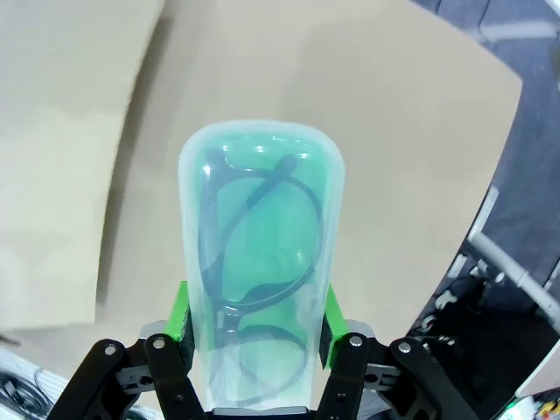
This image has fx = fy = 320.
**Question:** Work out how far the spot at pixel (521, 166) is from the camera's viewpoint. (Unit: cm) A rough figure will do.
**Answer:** 120 centimetres.

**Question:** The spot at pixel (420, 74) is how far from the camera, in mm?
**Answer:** 243 millimetres.

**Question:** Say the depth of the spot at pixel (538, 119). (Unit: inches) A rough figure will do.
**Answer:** 44 inches.

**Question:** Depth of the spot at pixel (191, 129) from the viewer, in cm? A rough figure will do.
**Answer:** 25 centimetres.

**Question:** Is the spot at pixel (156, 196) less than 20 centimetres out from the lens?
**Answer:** Nope.

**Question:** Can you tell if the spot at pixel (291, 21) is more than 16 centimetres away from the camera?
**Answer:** Yep.

